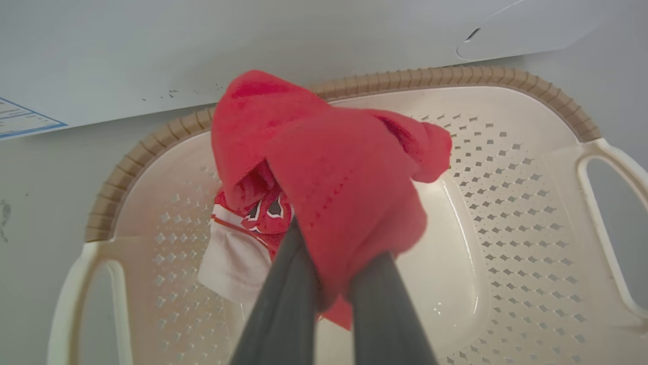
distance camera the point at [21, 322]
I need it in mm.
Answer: Roughly 305 mm from the viewpoint.
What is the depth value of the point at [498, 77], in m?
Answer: That's 0.184 m.
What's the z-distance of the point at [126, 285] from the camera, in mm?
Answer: Around 163 mm.
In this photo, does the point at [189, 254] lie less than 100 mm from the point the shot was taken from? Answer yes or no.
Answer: No
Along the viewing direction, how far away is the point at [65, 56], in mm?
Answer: Around 207 mm.
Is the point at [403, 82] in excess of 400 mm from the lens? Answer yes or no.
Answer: No
